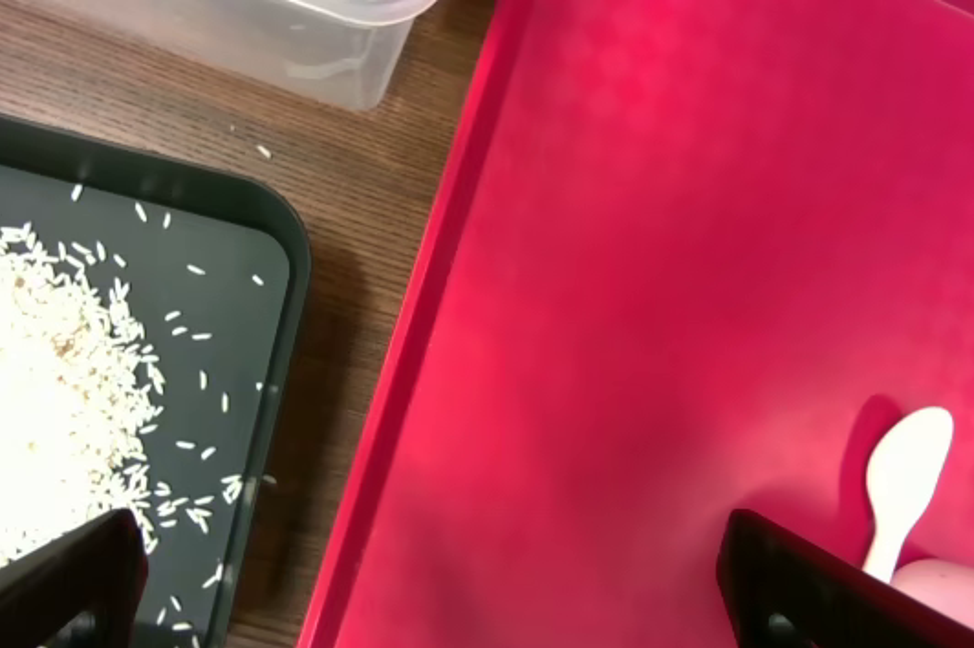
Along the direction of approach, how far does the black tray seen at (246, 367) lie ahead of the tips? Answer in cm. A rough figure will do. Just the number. 12
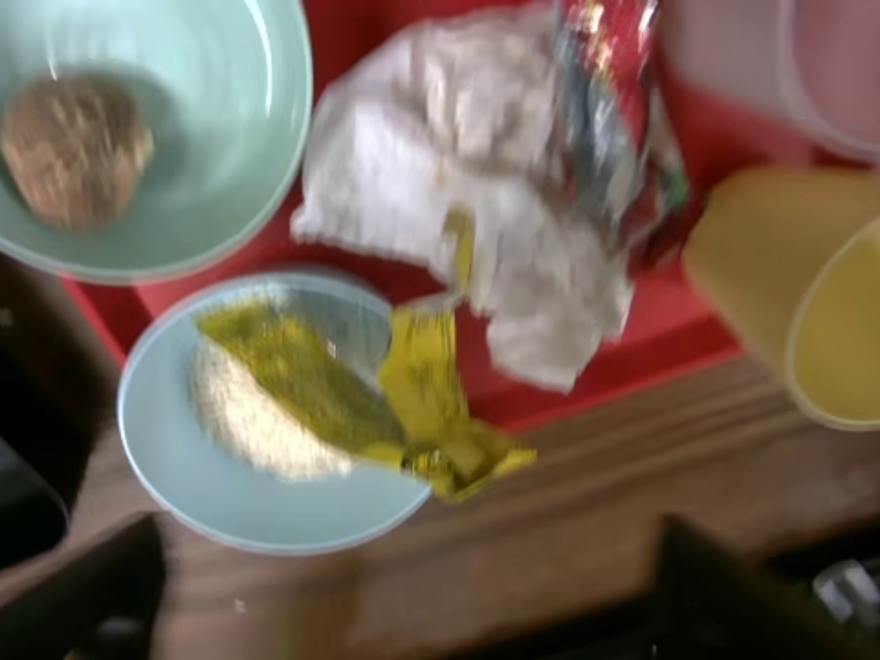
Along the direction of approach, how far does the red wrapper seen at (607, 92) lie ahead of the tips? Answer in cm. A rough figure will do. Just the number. 10
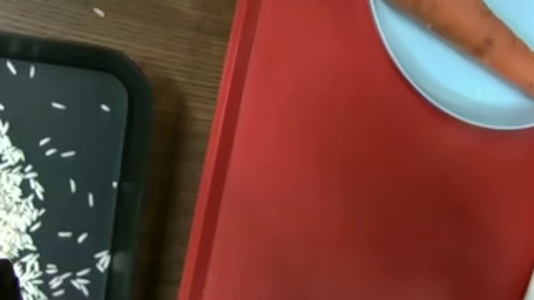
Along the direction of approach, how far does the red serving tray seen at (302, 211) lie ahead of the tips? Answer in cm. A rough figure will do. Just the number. 17
